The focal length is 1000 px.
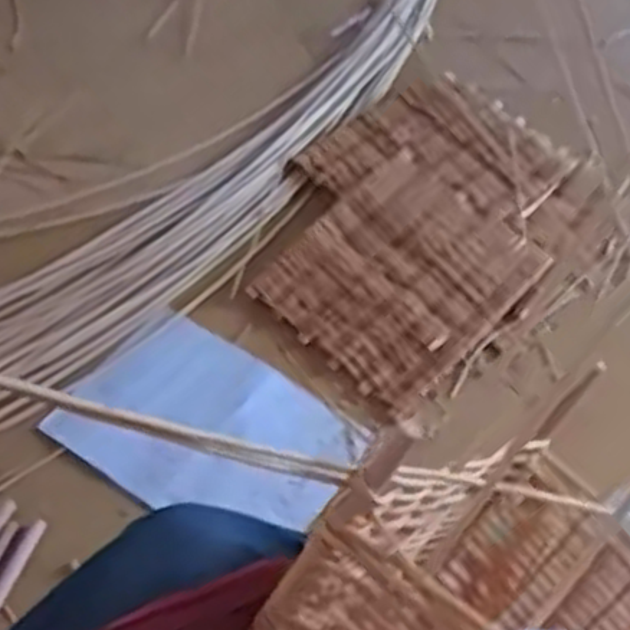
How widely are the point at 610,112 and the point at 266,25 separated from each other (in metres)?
0.57

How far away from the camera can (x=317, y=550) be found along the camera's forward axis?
1.851 ft

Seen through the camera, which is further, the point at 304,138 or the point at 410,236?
the point at 304,138

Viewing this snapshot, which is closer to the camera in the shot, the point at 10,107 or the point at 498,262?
the point at 498,262

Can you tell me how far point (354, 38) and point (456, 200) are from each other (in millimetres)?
371

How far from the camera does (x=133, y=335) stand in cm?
118.8

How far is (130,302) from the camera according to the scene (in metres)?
1.22

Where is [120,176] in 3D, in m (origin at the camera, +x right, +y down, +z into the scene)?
(-0.259, -0.184, 1.337)

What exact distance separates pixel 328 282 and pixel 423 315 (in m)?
0.12

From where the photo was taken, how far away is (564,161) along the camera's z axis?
4.553 feet

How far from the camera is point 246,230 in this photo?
1280mm

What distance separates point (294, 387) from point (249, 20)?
0.74 m

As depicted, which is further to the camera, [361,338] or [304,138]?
[304,138]

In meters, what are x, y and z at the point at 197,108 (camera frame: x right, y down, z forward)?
(-0.185, -0.326, 1.591)

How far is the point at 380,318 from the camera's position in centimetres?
121.3

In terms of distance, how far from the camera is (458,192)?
51.98 inches

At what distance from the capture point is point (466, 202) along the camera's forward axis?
131.0 centimetres

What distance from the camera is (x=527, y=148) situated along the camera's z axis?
4.565 feet

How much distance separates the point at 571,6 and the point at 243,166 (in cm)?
65.1

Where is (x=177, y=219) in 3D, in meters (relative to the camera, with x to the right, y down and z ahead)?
(-0.175, -0.122, 1.284)

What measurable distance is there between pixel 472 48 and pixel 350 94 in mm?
234
